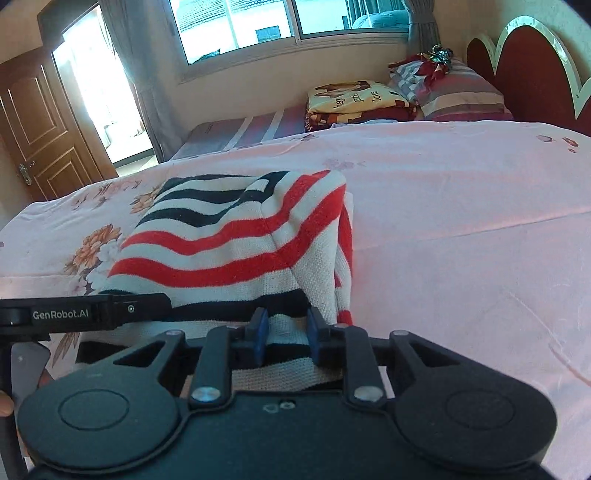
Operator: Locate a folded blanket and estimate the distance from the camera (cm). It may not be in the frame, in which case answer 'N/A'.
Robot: <358, 100>, 108 centimeters
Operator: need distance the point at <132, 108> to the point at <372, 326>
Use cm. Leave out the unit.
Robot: 377
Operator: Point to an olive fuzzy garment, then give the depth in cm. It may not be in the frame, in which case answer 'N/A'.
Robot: N/A
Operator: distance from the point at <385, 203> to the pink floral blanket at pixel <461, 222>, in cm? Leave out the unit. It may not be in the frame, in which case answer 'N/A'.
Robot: 8
